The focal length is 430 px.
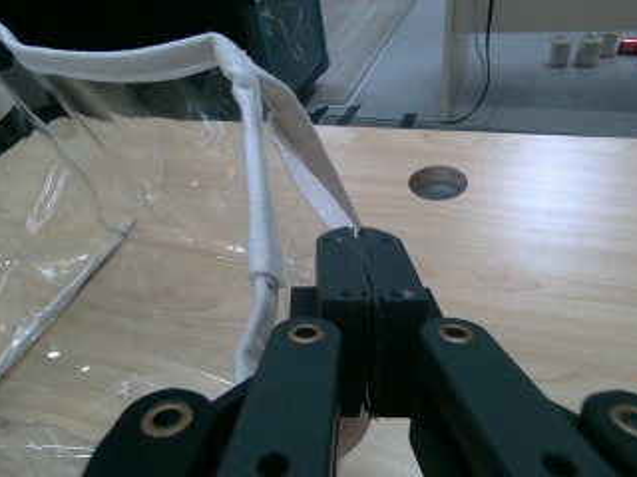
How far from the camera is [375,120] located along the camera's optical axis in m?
1.697

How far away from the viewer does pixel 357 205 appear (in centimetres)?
37.2

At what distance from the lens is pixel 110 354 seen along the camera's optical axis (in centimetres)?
30.2

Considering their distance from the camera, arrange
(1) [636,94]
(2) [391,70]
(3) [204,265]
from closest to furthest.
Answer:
1. (3) [204,265]
2. (1) [636,94]
3. (2) [391,70]

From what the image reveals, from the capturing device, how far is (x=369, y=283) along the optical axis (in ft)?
0.279

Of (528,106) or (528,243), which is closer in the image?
(528,243)

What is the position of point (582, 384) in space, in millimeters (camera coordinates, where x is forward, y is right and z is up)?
(233, 143, -80)

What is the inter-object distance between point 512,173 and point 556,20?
1.187 meters

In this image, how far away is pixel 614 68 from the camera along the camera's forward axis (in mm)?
1726

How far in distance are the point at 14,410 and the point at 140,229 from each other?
172 millimetres

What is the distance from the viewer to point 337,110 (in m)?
1.806

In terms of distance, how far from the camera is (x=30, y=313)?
1.130ft

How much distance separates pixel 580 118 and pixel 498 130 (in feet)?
0.932

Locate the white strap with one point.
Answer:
(311, 179)

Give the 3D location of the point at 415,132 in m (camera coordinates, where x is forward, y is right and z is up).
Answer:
(0.439, 0.098, 0.108)

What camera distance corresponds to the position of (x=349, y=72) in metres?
2.043

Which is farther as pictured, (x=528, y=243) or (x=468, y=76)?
(x=468, y=76)

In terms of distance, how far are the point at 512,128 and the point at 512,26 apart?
1.196 ft
